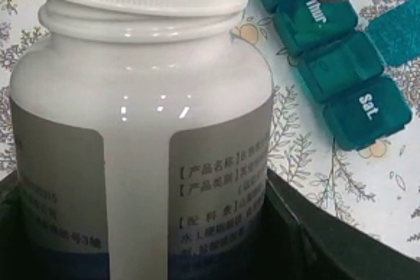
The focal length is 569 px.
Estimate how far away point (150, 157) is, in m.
0.09
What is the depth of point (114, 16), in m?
0.09
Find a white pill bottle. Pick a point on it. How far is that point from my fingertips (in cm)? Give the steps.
Where the fingertips would meet: at (145, 175), depth ≈ 14.9 cm
White pill bottle: at (140, 226), depth ≈ 9.5 cm
Forward = object depth - fingertip depth = 9.5 - 14.9 = -5.4 cm
Right of the fingertips ≈ 0.0 cm
Down from the fingertips ≈ 0.2 cm
Distance = sqrt(forward^2 + right^2 + down^2) = sqrt((-5.4)^2 + 0.0^2 + 0.2^2) = 5.4 cm
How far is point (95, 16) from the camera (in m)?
0.09
